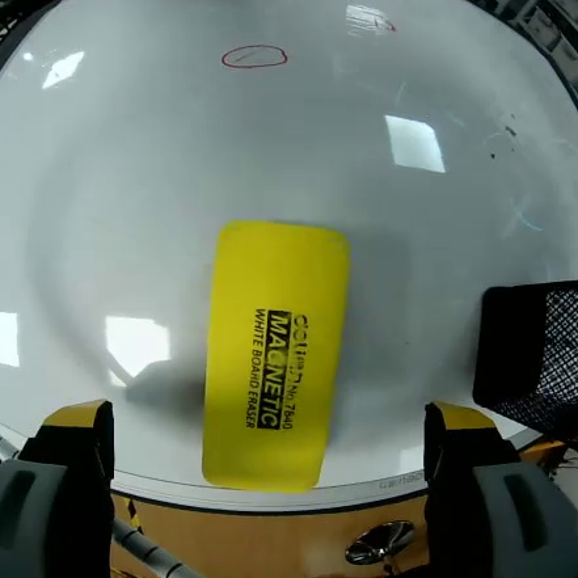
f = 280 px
the yellow eraser @ [278, 302] width estimate:
48 mm
the yellow eraser @ [278, 302] depth value:
99 mm
